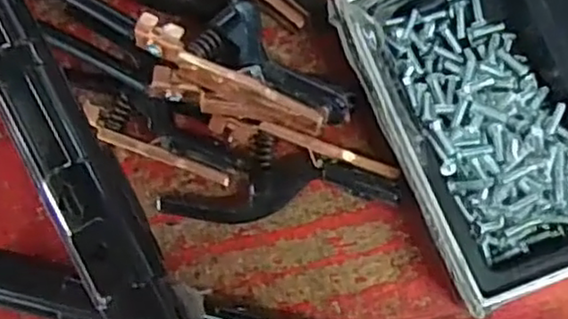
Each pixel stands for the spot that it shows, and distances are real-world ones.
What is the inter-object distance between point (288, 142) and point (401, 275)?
86mm

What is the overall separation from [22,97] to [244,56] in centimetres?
10.1

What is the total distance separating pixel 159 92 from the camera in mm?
322

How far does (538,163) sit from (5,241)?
270 mm

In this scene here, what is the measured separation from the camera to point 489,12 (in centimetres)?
33.5

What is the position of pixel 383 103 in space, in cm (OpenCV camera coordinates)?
(4.2, -2.3, 30.6)

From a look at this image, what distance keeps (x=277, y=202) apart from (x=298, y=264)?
35mm

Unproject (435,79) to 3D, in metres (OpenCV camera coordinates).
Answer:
(0.069, -0.036, 0.332)

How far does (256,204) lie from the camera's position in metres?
0.333

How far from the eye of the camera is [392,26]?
333 mm

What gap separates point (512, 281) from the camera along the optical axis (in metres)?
0.300

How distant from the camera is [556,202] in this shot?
1.033 feet

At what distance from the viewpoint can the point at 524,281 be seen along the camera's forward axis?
11.74 inches

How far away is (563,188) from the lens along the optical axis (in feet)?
1.030

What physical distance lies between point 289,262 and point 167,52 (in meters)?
0.119

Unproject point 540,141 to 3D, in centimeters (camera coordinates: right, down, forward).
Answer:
(11.2, -0.7, 31.5)

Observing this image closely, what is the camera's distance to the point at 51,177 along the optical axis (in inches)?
9.61
